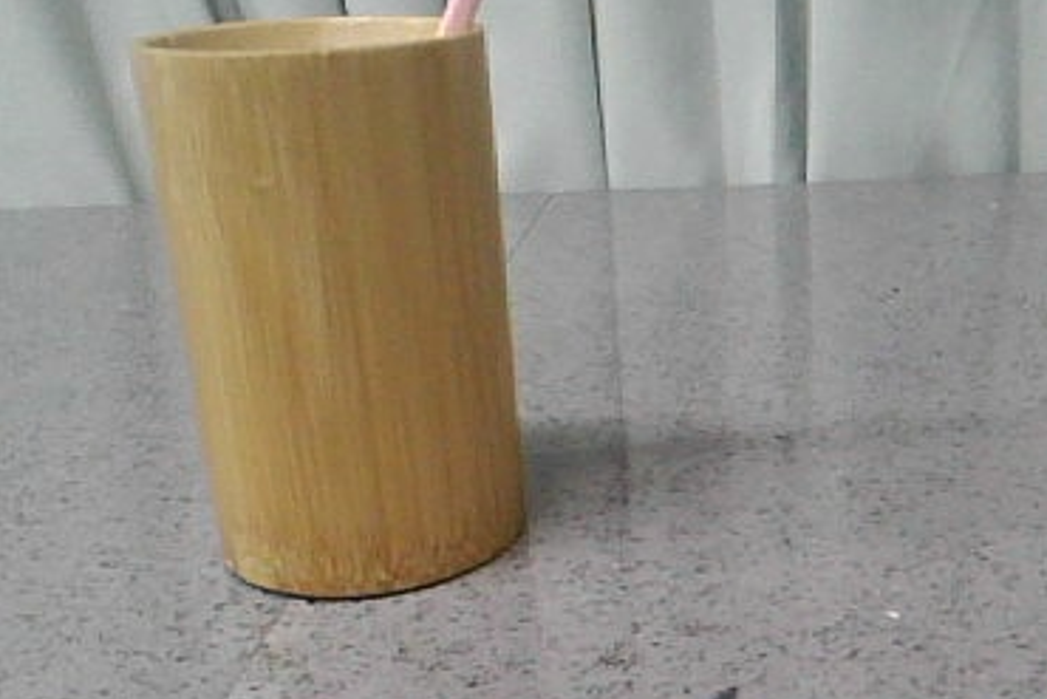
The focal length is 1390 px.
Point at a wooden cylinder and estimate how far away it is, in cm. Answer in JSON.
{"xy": [321, 142], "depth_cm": 30.1}
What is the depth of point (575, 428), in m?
0.44
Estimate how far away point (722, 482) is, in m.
0.40
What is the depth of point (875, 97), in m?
0.73
